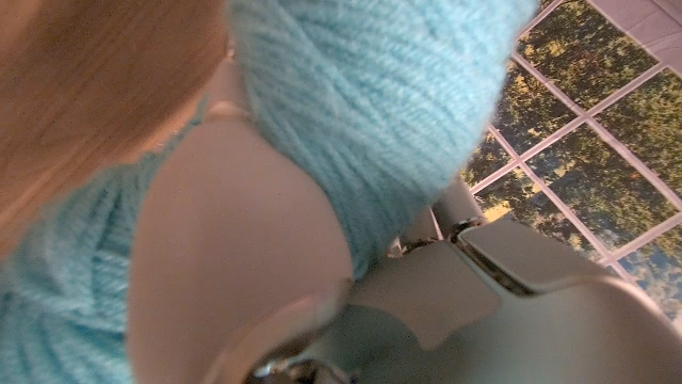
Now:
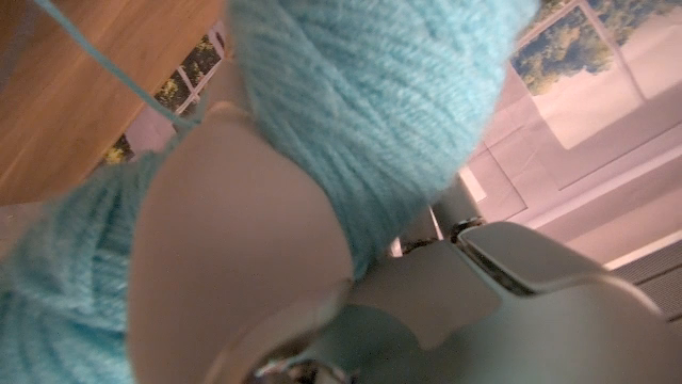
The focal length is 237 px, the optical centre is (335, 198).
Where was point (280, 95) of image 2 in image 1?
moved
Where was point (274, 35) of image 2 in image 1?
moved
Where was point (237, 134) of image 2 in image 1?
moved
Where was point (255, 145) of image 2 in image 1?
moved
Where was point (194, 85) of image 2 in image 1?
hidden
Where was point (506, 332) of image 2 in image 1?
on the gripper
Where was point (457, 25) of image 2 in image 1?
moved
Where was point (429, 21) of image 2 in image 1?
moved
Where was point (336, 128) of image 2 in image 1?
moved
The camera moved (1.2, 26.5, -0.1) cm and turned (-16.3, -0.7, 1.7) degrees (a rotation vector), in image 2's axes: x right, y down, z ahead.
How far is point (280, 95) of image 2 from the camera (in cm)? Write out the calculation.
Match in image 1: it moved, so can't triangulate
Depth ~ 7.2 cm
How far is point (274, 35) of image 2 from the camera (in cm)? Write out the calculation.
Match in image 1: it moved, so can't triangulate
Depth ~ 7.0 cm
